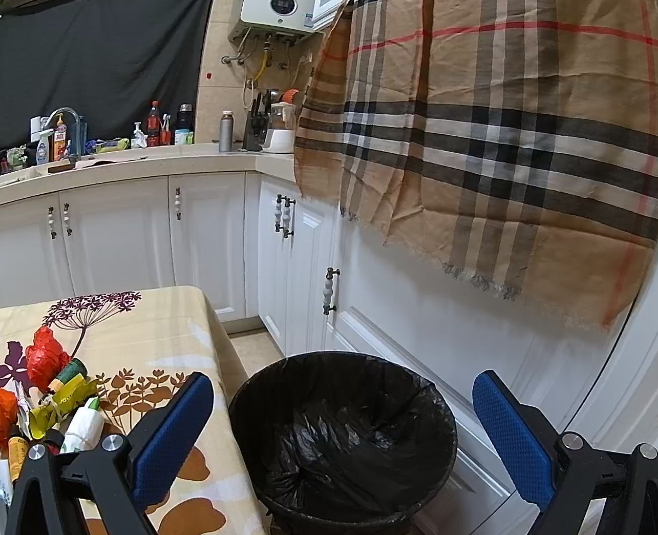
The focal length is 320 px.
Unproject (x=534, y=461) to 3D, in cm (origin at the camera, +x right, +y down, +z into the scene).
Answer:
(5.3, 5.0, 5.8)

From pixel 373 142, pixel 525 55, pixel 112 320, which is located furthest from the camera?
pixel 373 142

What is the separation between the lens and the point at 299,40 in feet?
4.51

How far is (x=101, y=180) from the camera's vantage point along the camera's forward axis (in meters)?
0.87

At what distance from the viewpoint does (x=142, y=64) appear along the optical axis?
1.22m

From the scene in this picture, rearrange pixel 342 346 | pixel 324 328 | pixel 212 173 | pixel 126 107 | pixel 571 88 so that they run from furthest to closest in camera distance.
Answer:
pixel 126 107 > pixel 212 173 > pixel 324 328 > pixel 342 346 > pixel 571 88

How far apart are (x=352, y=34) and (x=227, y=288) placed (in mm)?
1083

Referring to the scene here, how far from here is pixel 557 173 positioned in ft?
0.81

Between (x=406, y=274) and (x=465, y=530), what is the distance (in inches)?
21.07

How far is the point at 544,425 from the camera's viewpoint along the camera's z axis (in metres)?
0.07

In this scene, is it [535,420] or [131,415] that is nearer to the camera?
[535,420]

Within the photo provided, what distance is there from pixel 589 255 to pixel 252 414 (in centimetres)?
44.7

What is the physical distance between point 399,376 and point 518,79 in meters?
0.42

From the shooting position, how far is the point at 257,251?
4.257 ft

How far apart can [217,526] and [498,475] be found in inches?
17.23

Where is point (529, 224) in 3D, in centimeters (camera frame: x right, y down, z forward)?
(21.2, -4.9, 28.6)

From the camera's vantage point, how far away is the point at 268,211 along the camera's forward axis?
1129mm

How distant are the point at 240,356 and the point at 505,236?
1.19 metres

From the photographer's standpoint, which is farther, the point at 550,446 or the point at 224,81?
the point at 224,81

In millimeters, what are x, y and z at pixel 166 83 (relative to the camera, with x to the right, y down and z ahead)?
(-880, -1000, 1325)

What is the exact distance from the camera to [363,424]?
0.46 meters

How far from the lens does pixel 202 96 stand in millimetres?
1415

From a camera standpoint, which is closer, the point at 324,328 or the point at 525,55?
the point at 525,55
